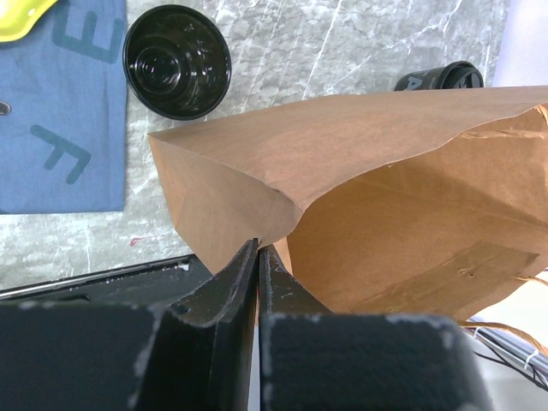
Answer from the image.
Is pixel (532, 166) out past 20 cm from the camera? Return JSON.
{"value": true}
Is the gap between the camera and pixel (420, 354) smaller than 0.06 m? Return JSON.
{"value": true}
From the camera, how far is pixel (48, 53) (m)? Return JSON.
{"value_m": 0.304}
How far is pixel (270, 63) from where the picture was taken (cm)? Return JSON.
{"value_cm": 41.9}
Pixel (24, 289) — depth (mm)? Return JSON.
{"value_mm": 354}
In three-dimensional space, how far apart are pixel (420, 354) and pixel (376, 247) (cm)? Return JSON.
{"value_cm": 28.4}
